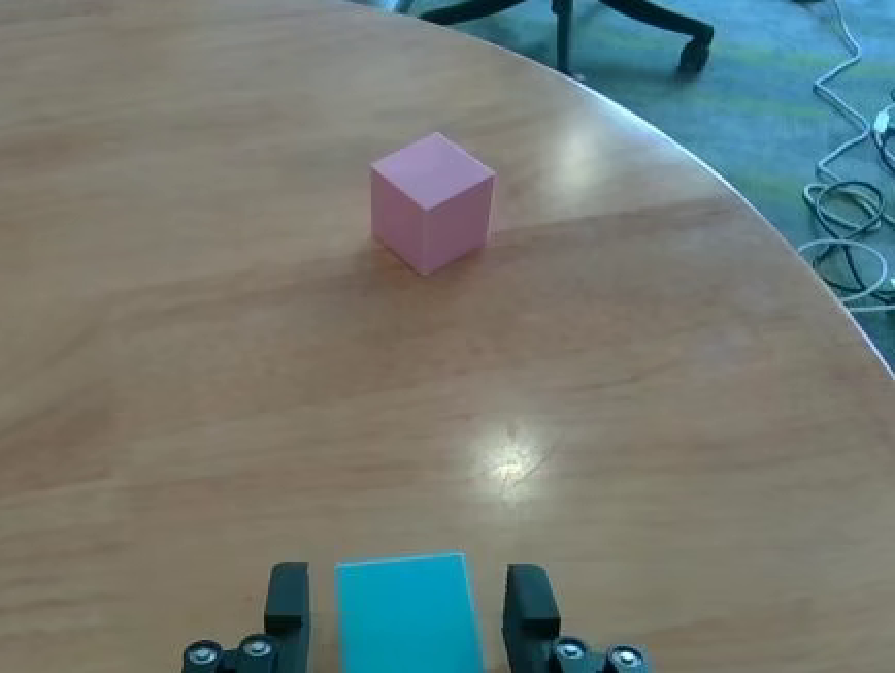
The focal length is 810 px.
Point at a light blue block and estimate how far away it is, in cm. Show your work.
Location: (409, 643)
Edge pixels: (340, 648), (476, 638)
Apparent size = sqrt((476 - 340)^2 + (648 - 638)^2) = 136 px
True size: about 2.9 cm
Distance from the camera = focal length * true size / apparent size = 810 * 2.9 / 136 = 17.3 cm
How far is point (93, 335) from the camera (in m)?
0.269
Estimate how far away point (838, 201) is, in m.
1.392
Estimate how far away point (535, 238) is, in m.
0.292
